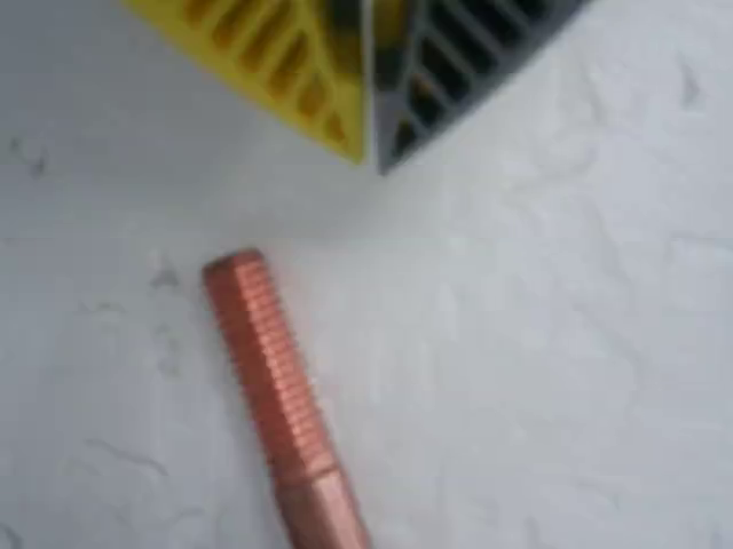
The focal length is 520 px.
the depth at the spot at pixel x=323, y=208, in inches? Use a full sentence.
The spot at pixel x=323, y=208 sits 5.8 inches from the camera.
